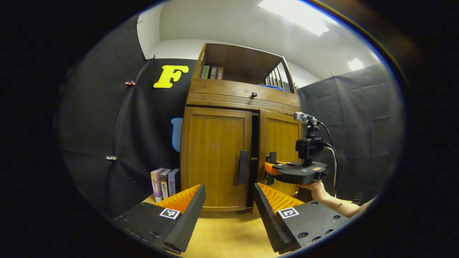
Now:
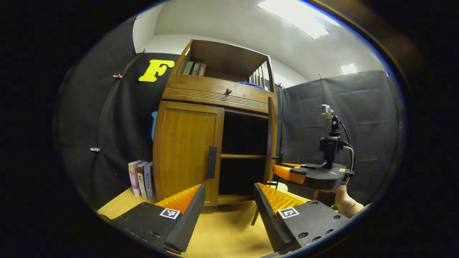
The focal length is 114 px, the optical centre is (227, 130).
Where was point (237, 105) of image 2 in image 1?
[263, 108]
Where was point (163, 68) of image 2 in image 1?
[177, 74]
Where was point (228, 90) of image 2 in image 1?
[253, 93]
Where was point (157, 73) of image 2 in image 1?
[172, 79]
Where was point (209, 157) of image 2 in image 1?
[240, 162]
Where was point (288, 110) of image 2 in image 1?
[305, 110]
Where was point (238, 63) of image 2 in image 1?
[254, 66]
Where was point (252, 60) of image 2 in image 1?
[267, 62]
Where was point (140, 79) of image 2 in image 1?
[154, 85]
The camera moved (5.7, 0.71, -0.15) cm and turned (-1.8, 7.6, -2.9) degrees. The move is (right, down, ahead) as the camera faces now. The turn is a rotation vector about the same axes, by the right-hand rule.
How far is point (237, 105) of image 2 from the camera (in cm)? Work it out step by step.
Match in image 1: (263, 108)
Lens distortion: too large to triangulate
Estimated depth ≈ 50.3 cm
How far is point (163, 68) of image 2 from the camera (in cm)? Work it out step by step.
Match in image 1: (177, 74)
Lens distortion: too large to triangulate
Estimated depth ≈ 80.2 cm
